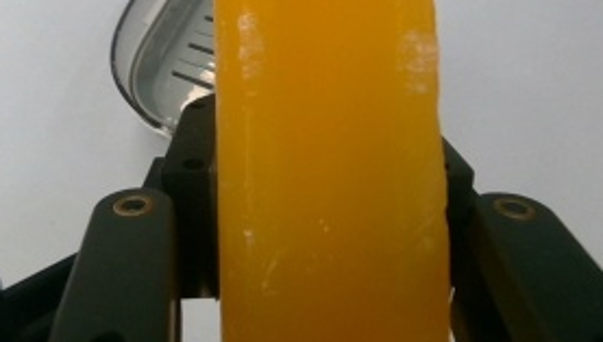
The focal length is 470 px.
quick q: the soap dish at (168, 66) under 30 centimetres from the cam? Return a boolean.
true
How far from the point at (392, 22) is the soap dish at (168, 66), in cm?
16.7 centimetres
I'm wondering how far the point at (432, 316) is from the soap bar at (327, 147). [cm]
3.1 centimetres
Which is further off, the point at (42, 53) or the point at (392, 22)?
the point at (42, 53)
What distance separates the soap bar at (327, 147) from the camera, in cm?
7.3 centimetres
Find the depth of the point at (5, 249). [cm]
23.6 centimetres
